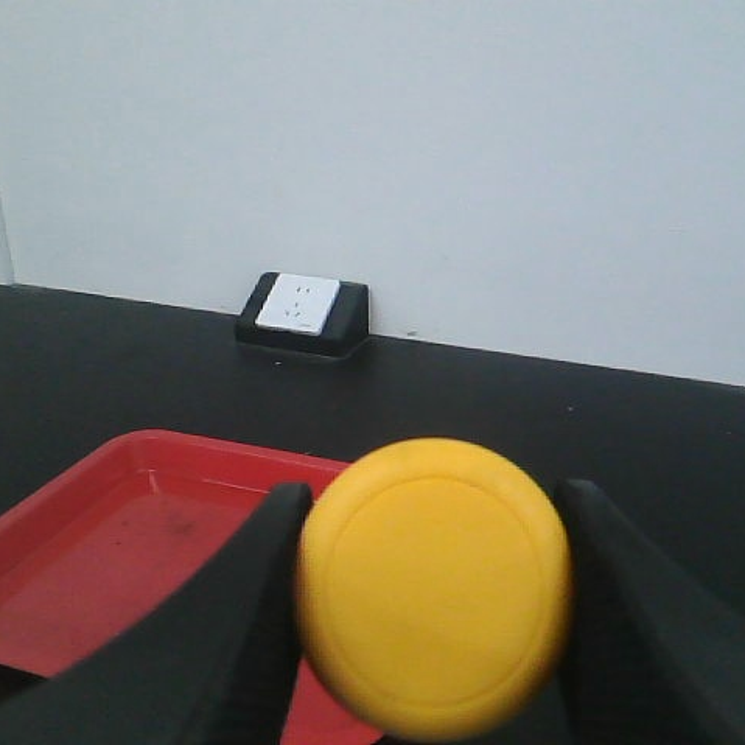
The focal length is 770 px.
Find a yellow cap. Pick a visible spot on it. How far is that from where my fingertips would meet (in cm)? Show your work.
Where the fingertips would meet: pixel (430, 539), depth ≈ 12.0 cm
Yellow cap: pixel (434, 566), depth ≈ 10.5 cm
Ahead = object depth − fingertip depth = 10.5 − 12.0 = -1.5 cm
Right of the fingertips ≈ 0.1 cm
Down from the fingertips ≈ 0.0 cm
Total distance = √(ahead² + right² + down²) = √((-1.5)² + 0.1² + 0.0²) = 1.5 cm
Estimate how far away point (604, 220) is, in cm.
87.3
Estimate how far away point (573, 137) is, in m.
0.848
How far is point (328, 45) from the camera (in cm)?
89.2
